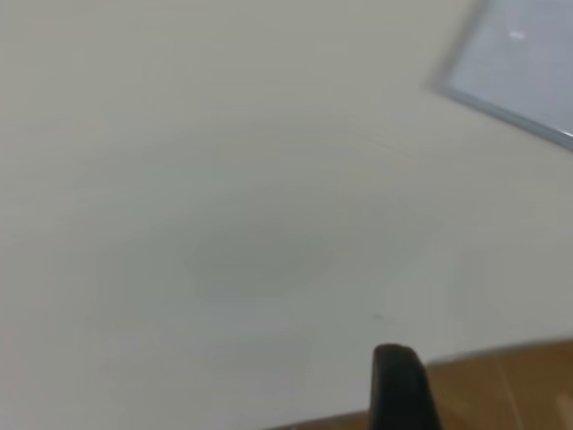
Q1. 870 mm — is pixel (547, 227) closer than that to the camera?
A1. yes

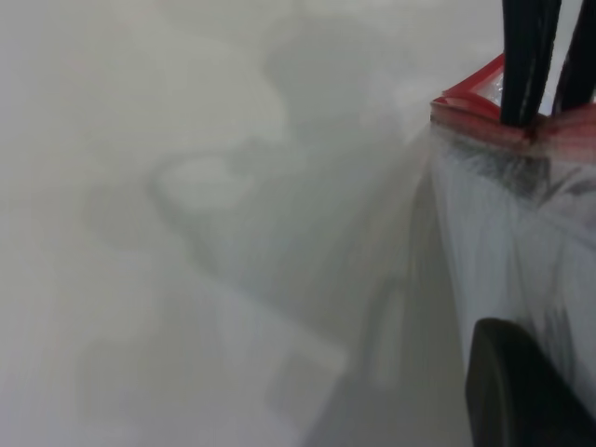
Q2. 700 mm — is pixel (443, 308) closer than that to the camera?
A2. yes

